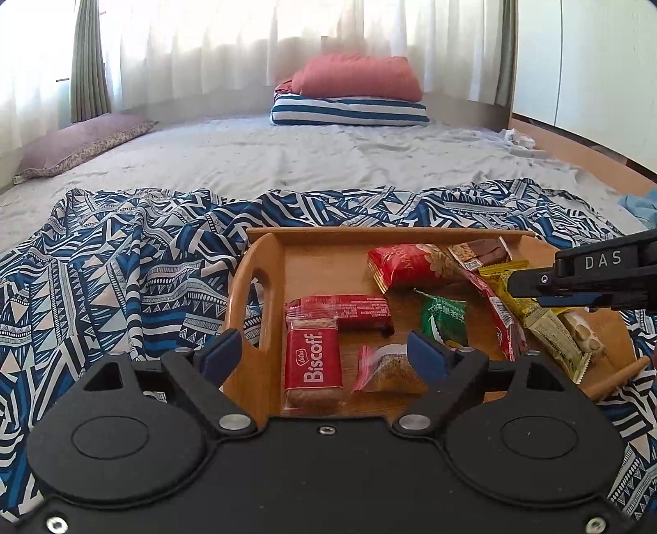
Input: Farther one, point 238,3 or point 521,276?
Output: Point 238,3
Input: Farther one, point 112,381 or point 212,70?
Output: Point 212,70
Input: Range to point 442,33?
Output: Approximately 47.5 inches
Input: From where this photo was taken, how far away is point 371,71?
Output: Approximately 42.4 inches
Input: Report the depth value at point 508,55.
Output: Approximately 47.5 inches
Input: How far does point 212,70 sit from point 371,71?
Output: Approximately 30.7 inches
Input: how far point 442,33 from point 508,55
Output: Approximately 16.1 inches
